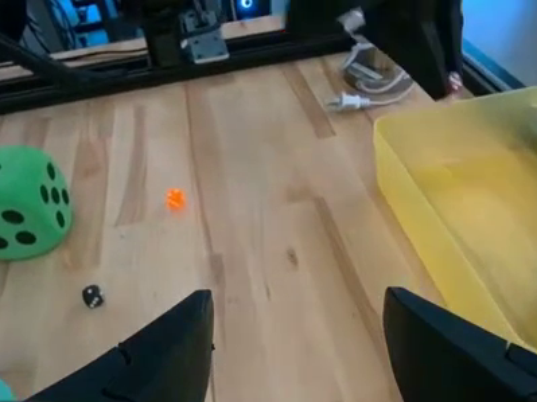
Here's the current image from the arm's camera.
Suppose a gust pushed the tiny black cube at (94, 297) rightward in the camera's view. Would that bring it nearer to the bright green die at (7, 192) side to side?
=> No
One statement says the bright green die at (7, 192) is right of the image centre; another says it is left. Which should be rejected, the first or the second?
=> The first
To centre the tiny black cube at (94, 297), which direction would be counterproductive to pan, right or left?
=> Right
